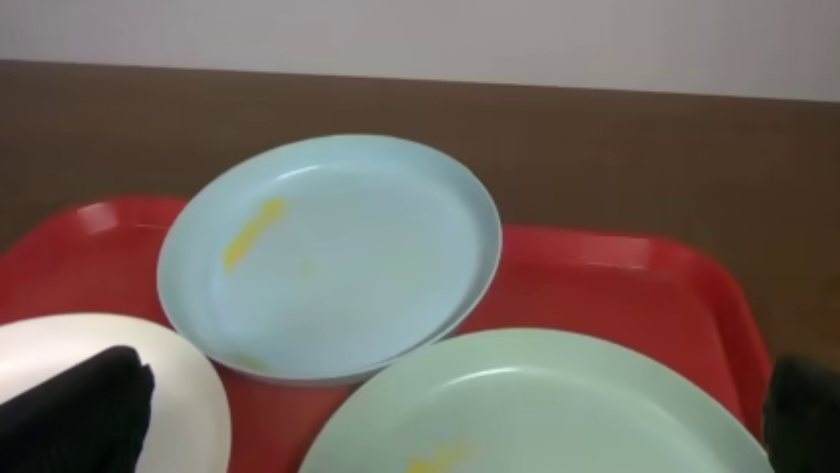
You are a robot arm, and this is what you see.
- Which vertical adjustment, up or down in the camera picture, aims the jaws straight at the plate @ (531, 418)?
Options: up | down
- down
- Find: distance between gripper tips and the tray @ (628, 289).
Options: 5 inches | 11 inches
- 11 inches
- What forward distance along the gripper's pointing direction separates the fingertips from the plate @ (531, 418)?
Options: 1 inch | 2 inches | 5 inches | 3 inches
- 5 inches
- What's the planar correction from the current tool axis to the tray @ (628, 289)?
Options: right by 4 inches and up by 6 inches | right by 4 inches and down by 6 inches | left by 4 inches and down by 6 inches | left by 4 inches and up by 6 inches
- right by 4 inches and down by 6 inches
